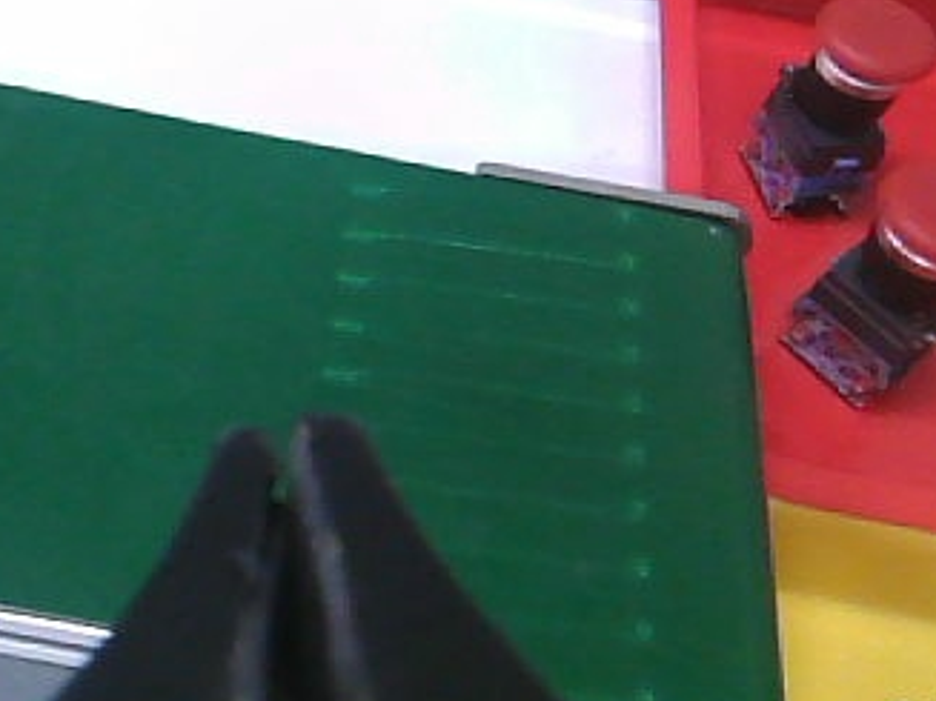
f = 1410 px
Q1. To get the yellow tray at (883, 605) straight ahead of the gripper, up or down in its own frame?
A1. down

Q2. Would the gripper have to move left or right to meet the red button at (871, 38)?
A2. right

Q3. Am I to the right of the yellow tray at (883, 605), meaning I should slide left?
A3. no

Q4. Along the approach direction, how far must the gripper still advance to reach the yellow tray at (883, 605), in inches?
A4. approx. 8.9 inches

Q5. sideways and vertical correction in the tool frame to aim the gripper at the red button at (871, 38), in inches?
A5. right by 6.9 inches, down by 1.9 inches

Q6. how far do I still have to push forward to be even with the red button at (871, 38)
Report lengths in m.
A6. approx. 0.323 meters

